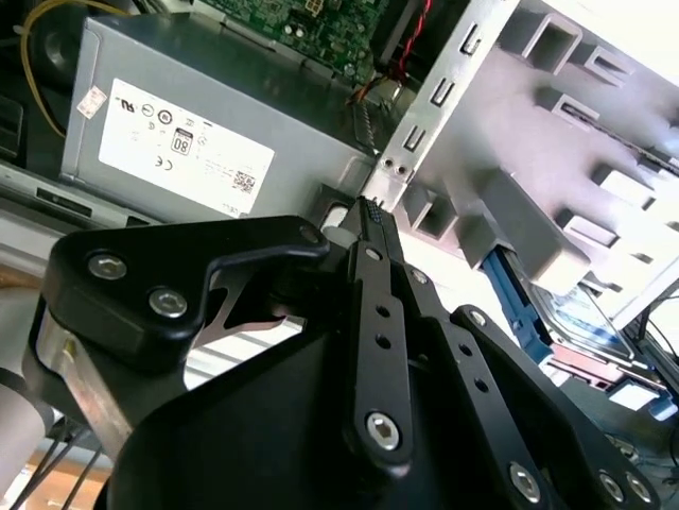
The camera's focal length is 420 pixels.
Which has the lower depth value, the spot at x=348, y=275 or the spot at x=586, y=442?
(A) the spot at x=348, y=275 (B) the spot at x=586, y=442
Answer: (B)
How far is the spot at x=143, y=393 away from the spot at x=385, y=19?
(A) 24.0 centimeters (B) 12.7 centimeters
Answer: (A)
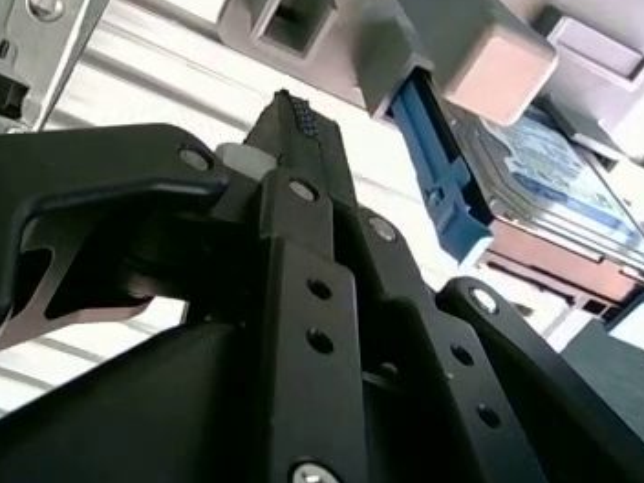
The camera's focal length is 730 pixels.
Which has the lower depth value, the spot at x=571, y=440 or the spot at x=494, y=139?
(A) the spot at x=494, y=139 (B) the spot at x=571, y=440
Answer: (B)
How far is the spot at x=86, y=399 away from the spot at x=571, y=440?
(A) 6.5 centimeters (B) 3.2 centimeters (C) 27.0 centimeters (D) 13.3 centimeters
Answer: (A)
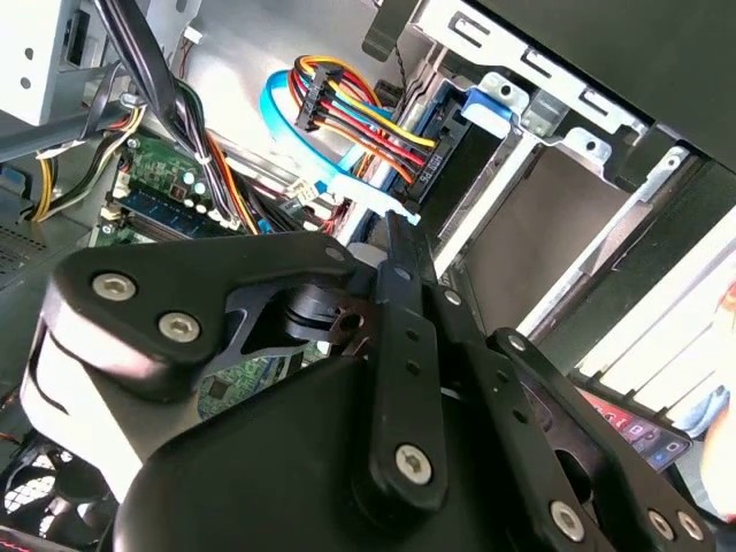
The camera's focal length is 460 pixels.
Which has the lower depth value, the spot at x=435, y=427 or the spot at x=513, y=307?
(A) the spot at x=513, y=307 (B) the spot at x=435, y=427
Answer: (B)
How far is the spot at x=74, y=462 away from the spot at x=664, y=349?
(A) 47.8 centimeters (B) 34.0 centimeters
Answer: (A)
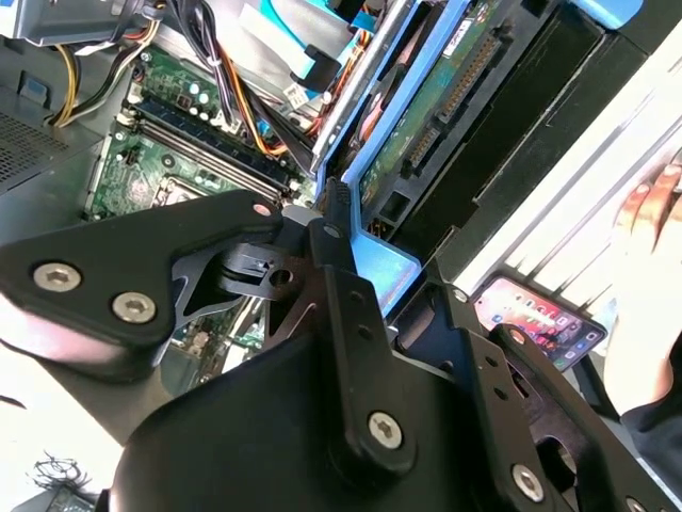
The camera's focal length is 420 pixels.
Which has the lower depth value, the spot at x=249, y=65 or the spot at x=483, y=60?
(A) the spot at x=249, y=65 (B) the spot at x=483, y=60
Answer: (B)
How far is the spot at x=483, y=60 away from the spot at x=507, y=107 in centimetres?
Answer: 1.5 centimeters
